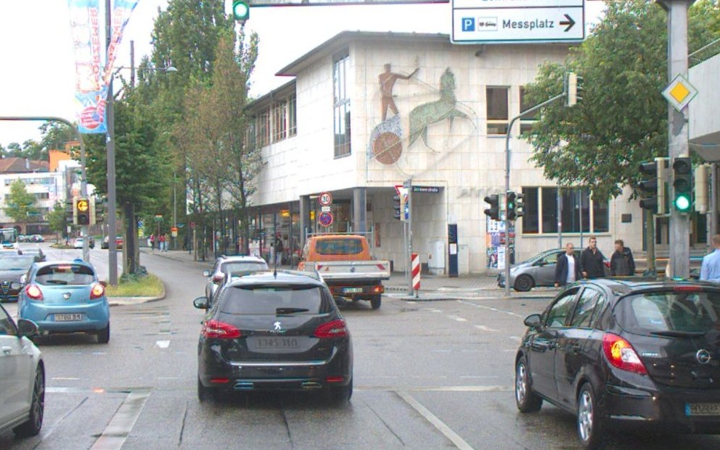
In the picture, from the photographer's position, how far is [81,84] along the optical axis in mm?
39978

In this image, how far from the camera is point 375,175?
50.6 meters

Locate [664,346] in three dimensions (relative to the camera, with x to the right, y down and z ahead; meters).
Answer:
(2.45, 0.94, 9.51)

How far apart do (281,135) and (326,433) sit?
200 feet

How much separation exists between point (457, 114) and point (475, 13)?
109 ft

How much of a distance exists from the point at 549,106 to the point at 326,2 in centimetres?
1965

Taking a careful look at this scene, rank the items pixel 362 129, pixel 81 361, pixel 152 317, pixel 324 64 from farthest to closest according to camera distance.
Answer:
pixel 324 64 → pixel 362 129 → pixel 152 317 → pixel 81 361

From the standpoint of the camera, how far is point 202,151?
249ft

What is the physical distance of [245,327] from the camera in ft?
40.7

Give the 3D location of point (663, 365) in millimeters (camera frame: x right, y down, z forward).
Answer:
(2466, 1086, 9584)

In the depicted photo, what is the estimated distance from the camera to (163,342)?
72.9 ft

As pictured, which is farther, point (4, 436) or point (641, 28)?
point (641, 28)

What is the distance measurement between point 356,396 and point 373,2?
7641 mm

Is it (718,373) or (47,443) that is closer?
(718,373)

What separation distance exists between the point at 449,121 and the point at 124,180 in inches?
606

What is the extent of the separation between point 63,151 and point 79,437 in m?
33.8

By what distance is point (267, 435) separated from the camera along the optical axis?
1095 cm

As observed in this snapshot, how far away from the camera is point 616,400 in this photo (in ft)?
31.0

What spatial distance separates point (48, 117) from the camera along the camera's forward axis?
120 feet

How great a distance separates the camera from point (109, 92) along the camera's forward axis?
40.1m

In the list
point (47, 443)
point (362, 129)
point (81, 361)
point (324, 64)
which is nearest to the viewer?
point (47, 443)

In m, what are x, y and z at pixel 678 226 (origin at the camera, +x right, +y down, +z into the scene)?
(15.20, 0.09, 56.44)

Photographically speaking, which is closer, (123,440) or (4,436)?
(4,436)
